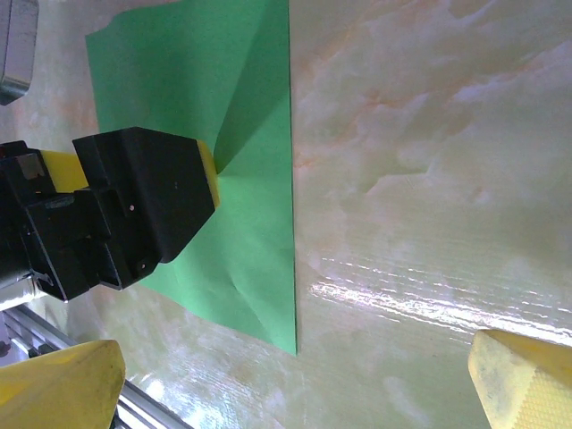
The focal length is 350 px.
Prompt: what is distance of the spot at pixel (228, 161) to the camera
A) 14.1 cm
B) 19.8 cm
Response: B

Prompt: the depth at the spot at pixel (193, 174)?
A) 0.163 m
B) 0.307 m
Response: A

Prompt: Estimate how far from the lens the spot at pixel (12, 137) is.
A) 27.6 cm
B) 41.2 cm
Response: B

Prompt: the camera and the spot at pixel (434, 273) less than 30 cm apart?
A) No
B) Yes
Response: B

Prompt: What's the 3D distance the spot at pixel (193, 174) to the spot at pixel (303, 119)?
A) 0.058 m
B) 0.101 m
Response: A

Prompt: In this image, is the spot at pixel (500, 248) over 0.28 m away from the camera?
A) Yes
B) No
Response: B

